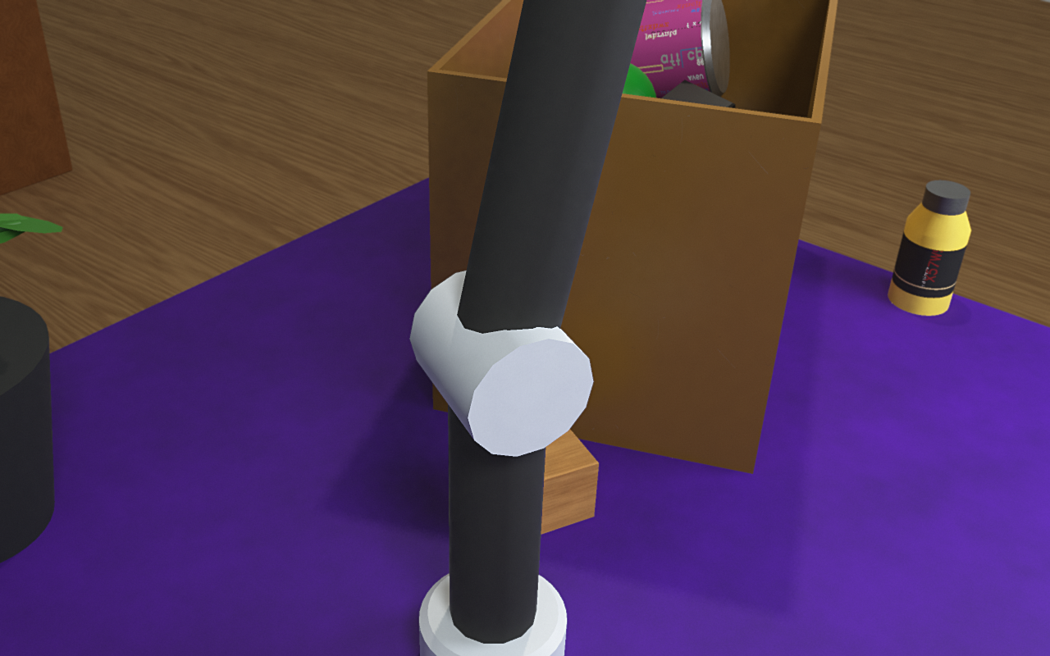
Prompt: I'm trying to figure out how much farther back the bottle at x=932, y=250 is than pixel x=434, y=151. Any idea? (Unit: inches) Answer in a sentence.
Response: Taking pixel x=434, y=151 as the reference, the bottle at x=932, y=250 is farther away by 7.2 in.

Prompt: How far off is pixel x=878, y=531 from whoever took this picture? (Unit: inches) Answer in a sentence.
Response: Pixel x=878, y=531 is at a depth of 23.5 in.

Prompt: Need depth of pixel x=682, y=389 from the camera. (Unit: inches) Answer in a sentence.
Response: Along the camera's viewing axis, pixel x=682, y=389 is 24.3 in out.

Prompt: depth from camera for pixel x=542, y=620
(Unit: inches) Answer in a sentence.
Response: From the viewpoint of this photo, pixel x=542, y=620 is 19.4 in away.

